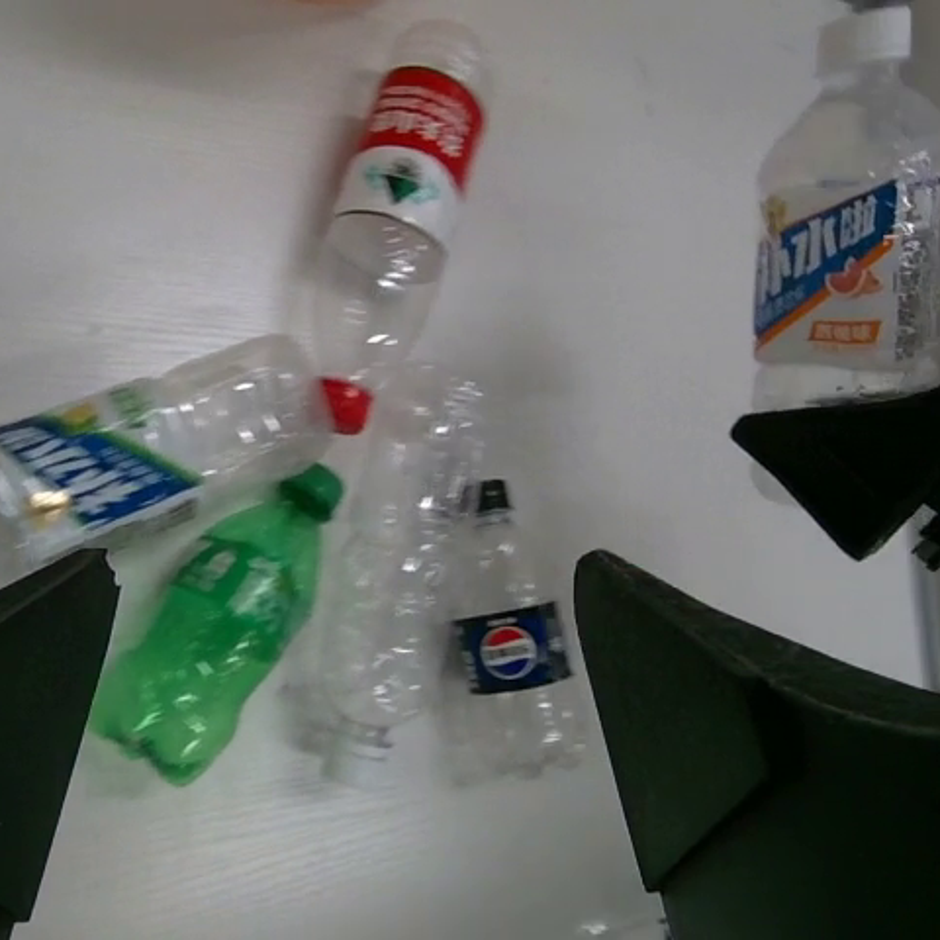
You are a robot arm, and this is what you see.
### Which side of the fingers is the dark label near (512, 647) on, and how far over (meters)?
Right 0.078 meters

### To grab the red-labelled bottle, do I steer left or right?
Right

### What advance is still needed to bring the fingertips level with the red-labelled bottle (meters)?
Approx. 0.266 meters

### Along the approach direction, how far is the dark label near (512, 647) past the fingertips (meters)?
Approx. 0.099 meters

